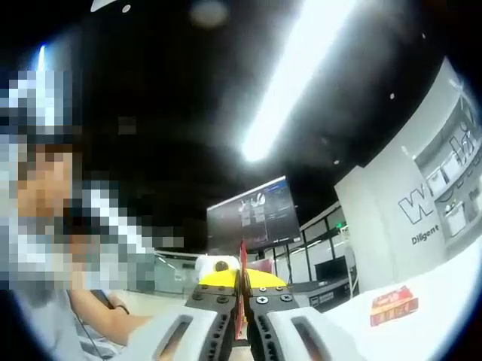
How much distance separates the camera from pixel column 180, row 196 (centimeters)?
about 308.9 centimeters
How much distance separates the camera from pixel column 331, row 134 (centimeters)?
about 197.7 centimeters
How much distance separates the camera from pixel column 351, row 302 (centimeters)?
about 62.2 centimeters
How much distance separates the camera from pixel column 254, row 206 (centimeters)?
about 87.8 centimeters
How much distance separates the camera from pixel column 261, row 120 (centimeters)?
about 164.4 centimeters
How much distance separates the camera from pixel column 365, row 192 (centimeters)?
about 216.3 centimeters
